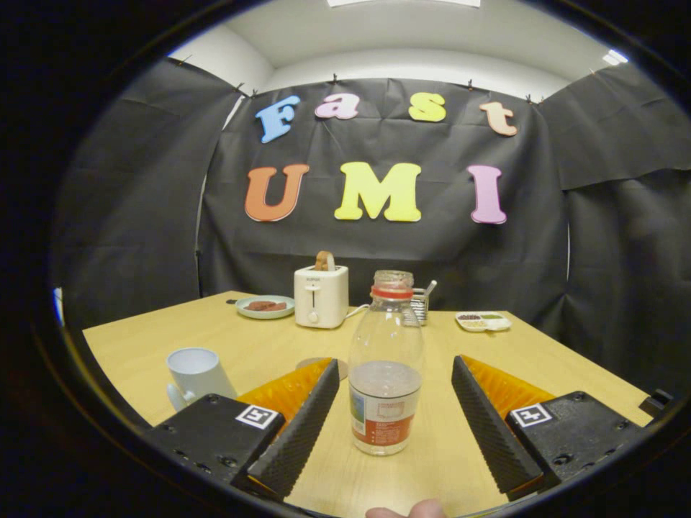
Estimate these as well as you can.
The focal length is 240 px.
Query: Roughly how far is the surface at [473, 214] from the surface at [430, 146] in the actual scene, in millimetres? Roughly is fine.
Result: 411
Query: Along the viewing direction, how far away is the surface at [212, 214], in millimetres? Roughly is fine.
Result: 1124
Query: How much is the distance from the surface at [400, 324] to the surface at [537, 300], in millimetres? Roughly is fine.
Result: 945
